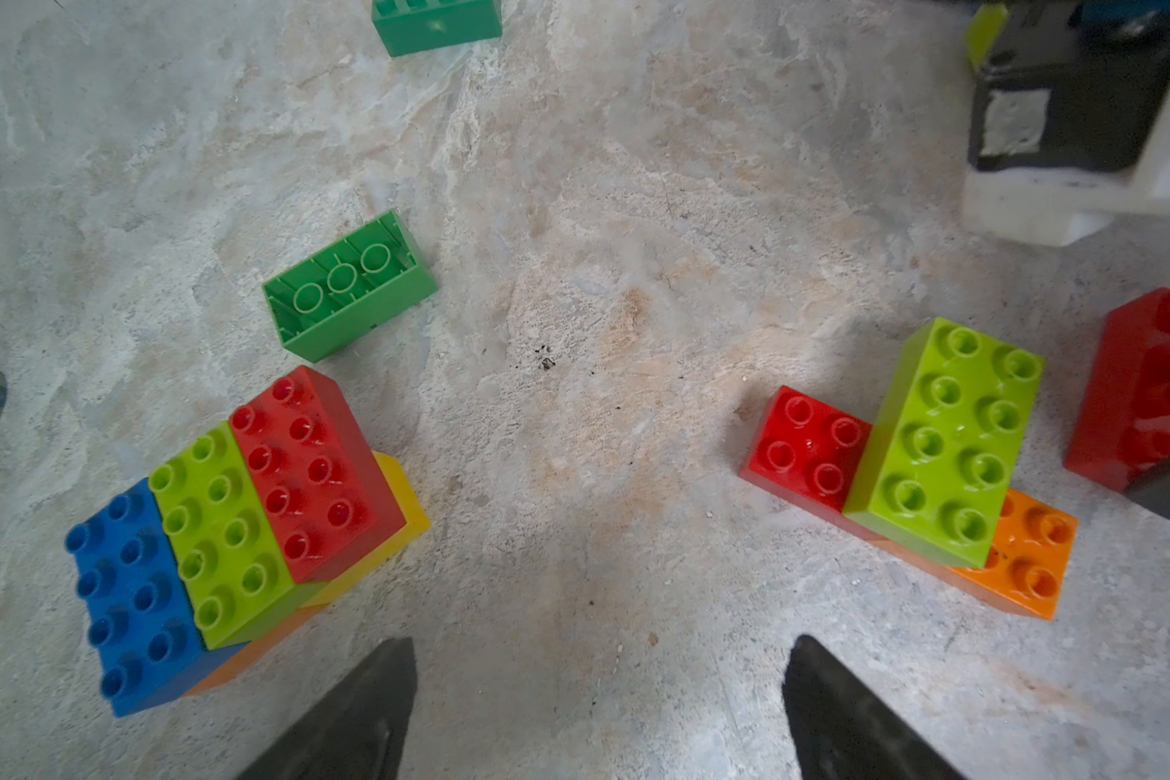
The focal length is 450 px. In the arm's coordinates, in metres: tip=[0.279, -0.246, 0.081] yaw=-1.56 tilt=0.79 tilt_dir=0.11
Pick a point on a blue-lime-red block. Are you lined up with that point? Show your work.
Blue-lime-red block: at (229, 525)
Spot straight below the gripper: (620, 609)
Error right in the picture ≈ -0.121 m
Error up in the picture ≈ 0.027 m
Picture right, in the arm's axes = (cos(yaw), sin(yaw)) = (cos(-1.56), sin(-1.56)) = (0.011, -1.000)
Picture up, in the arm's axes = (-sin(yaw), cos(yaw)) = (1.000, 0.011)
Move = error right × picture right + error up × picture up = -0.121 × (0.011, -1.000) + 0.027 × (1.000, 0.011) = (0.026, 0.121) m
New position = tip + move = (0.279, -0.246) + (0.026, 0.121) = (0.305, -0.125) m
Distance to move = √(0.026² + 0.121²) = 0.124 m
Lined up (within 0.02 m)? 0.124 ≥ 0.02, so no
